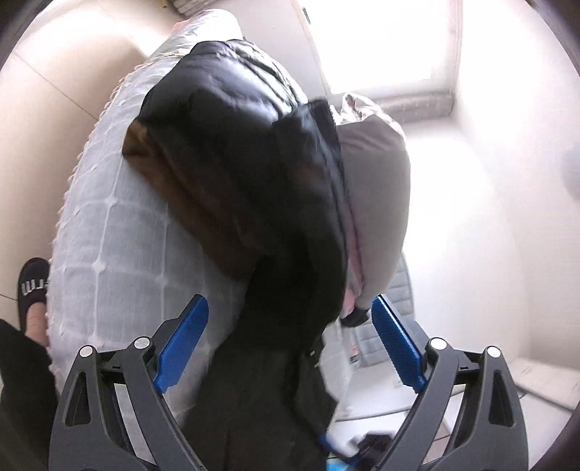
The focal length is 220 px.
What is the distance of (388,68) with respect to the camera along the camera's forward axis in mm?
2036

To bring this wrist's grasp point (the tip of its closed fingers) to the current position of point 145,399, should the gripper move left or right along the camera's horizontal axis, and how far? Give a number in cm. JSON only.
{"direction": "left", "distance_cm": 4.5}

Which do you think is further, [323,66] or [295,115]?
[323,66]

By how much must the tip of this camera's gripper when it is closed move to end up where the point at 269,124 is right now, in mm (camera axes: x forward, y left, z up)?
(49, 16, 133)

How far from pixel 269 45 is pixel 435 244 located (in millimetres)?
2968

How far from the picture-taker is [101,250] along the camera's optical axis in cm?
17.5

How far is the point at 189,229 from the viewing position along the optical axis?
0.283m

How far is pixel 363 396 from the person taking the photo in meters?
1.963

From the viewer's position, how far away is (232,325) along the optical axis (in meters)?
0.343

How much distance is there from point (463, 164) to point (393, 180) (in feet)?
9.157

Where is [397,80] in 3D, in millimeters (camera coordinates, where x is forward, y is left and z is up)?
(2153, -1452, 2041)

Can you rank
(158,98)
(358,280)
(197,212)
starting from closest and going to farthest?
1. (158,98)
2. (197,212)
3. (358,280)

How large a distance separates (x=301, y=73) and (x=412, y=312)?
10.014 ft

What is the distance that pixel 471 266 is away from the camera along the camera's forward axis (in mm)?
1948

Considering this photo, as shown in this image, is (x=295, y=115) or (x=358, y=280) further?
(x=358, y=280)

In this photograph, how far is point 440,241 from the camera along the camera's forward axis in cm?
216.4

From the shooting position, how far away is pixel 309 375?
1.851ft

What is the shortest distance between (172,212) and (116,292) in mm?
128

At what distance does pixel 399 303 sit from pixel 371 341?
19.46 inches

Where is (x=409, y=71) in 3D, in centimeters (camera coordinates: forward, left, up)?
(193.6, -154.4, 208.4)

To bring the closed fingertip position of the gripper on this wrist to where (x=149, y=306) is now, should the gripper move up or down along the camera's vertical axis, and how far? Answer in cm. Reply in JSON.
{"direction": "down", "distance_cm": 4.0}

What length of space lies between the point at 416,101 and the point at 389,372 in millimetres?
3463

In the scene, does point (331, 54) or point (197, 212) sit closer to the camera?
point (197, 212)

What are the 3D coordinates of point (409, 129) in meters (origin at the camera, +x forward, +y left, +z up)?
(2.685, -1.811, 1.580)

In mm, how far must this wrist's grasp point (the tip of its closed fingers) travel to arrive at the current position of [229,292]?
255

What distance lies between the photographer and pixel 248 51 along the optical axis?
250mm

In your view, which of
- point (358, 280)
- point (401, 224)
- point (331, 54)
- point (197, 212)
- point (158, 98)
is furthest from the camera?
point (331, 54)
